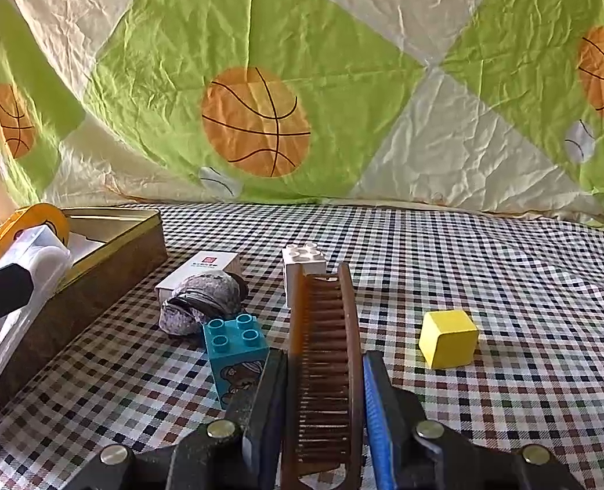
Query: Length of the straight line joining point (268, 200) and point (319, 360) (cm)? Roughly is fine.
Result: 43 cm
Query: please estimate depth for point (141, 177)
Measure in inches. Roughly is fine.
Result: 22 in
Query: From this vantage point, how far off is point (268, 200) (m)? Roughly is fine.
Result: 0.53 m
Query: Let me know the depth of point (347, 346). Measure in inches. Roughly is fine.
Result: 5 in
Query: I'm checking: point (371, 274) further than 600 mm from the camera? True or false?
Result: false
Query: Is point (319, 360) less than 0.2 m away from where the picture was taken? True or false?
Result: true
